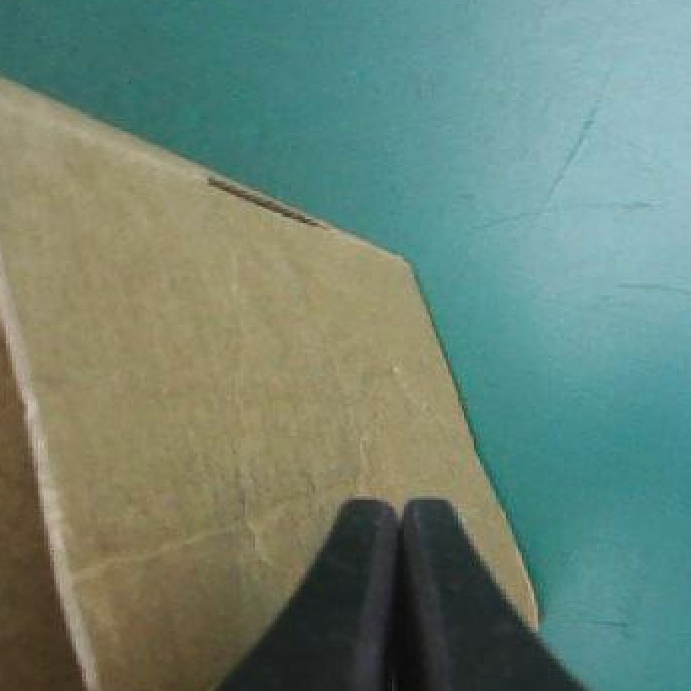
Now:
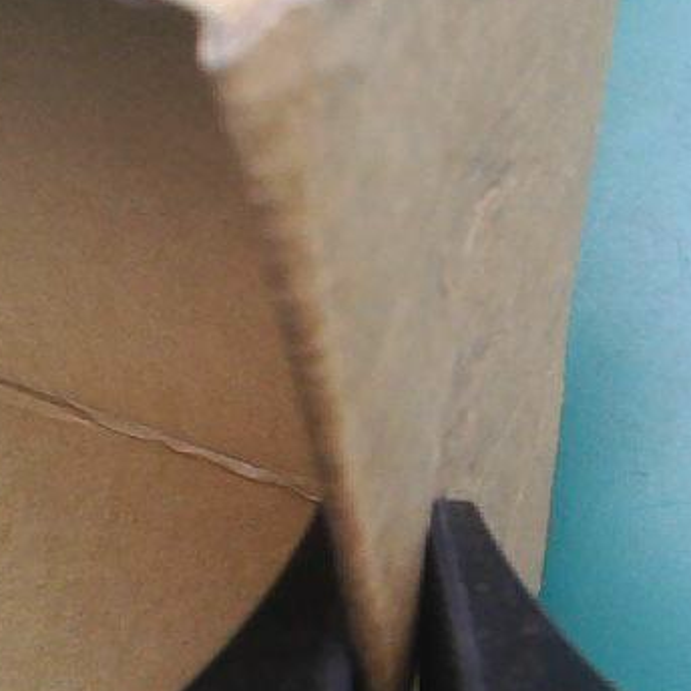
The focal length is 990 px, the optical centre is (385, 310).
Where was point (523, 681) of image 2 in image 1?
on the gripper
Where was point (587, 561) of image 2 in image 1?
[426, 296]
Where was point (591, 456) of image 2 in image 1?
[417, 193]
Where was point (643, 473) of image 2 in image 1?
[469, 199]
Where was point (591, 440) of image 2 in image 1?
[415, 177]
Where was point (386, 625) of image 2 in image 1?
moved
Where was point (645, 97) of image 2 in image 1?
out of view
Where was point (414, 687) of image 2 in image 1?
on the gripper
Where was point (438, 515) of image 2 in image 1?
on the gripper
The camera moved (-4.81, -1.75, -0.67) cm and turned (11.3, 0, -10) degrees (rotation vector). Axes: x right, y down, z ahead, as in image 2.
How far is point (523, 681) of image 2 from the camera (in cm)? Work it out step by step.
Same point in image 1: it moves with the camera, so can't triangulate
Estimated depth ≈ 8.0 cm
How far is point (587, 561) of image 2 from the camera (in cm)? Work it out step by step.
Same point in image 1: (426, 296)
Lens distortion: small
Corrected for the turn = (426, 296) rotated by (-11.3, 0, 10) degrees = (411, 500)
Parallax in x = 411 - 587 = -176 px
Pixels from centre = 411 - 385 = 26 px
Depth = (focal length · move right - pixels from centre · move ahead) / parallax = (990 · (-4.81) - 26 · (-0.67)) / (-176) = (-4761.9 - (-17.42)) / (-176) = -4744.48 / (-176) = 27.0 cm
